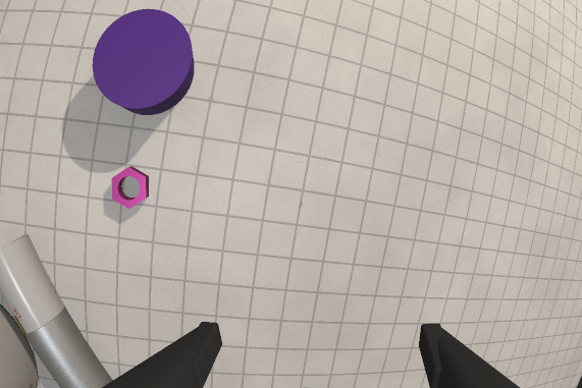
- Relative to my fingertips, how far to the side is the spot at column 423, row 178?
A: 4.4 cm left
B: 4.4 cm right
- B
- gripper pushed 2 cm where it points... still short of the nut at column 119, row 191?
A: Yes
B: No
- B
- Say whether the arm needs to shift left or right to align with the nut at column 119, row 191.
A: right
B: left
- B
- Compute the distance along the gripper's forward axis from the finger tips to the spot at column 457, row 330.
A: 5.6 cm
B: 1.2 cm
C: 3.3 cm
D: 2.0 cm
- A
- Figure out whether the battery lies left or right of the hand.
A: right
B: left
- B
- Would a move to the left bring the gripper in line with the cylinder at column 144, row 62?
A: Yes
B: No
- A
